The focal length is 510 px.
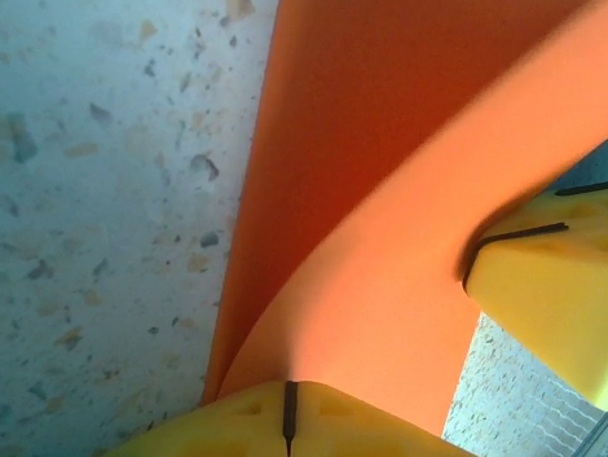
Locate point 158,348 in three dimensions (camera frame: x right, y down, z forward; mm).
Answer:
(-20, 17, 69)

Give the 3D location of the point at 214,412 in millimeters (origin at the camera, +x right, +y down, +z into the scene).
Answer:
(-14, 28, 76)

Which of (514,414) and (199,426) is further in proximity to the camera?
(514,414)

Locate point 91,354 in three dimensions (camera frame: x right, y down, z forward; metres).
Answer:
(-0.027, 0.016, 0.062)

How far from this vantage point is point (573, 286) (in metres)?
0.109

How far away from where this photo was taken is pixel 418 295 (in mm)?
116

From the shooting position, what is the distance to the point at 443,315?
0.131 metres

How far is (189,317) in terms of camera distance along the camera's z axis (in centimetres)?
7.1

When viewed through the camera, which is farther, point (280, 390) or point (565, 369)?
point (565, 369)

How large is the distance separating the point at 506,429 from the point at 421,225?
172 mm

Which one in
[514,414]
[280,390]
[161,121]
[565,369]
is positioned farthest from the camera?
[514,414]

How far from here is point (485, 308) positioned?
0.124 m

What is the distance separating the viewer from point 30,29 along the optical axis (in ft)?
0.144

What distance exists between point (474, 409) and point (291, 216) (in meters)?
0.143

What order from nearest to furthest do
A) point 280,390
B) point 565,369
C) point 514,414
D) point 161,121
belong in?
point 161,121 → point 280,390 → point 565,369 → point 514,414

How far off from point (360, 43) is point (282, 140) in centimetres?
1.7

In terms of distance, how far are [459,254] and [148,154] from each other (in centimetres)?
8.8

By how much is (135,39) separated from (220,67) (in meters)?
0.011

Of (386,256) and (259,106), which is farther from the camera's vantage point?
(386,256)

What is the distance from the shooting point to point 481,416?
0.194m

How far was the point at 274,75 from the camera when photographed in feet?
0.212

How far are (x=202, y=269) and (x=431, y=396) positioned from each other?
0.103 metres

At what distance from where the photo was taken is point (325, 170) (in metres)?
0.075
